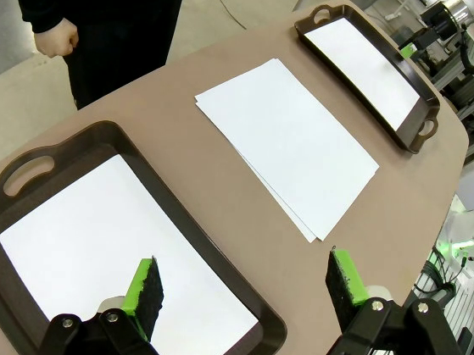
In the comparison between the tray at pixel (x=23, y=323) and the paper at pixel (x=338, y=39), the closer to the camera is the tray.
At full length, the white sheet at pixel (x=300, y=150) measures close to 0.299 m.
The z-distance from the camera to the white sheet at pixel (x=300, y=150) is 0.506 m.
